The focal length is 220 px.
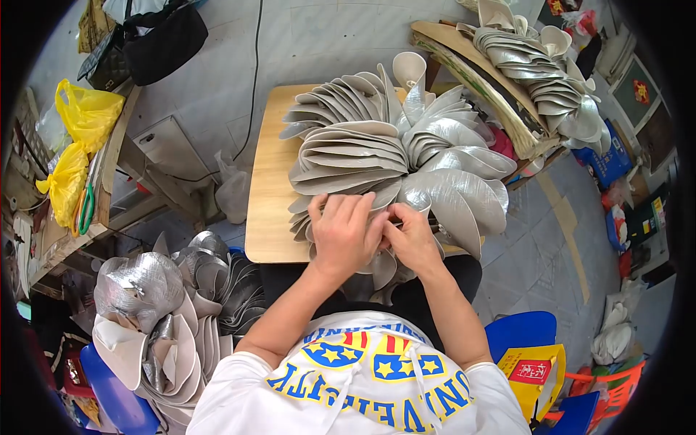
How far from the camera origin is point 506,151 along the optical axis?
0.948 m

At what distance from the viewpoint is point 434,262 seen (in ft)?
0.899

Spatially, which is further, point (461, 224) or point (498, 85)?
point (498, 85)

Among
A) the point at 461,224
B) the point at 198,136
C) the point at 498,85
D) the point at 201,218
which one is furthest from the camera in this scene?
the point at 201,218

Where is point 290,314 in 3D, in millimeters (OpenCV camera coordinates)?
(-75, 144, 287)

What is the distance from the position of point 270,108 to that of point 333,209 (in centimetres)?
49.2

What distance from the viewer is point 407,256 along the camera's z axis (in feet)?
0.944

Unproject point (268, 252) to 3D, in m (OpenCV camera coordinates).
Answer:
(-0.163, 0.084, 0.460)

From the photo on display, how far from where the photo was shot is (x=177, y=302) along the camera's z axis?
35.6cm

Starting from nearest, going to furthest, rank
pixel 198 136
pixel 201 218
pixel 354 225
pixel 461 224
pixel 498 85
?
pixel 354 225 → pixel 461 224 → pixel 498 85 → pixel 198 136 → pixel 201 218

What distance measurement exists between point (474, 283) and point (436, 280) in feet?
1.146

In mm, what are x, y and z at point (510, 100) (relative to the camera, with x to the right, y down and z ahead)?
(456, -309, 421)

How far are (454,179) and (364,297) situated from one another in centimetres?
67.0

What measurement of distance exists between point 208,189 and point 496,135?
151.1cm

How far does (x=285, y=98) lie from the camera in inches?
23.63

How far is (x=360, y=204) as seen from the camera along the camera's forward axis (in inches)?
11.37

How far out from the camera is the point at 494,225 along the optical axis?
0.316 meters

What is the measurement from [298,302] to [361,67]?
0.850 meters

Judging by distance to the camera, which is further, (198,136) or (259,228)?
(198,136)

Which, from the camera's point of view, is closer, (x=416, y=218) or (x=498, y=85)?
(x=416, y=218)

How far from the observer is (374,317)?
348 mm

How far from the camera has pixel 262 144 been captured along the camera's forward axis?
0.550m

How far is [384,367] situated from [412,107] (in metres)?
0.519
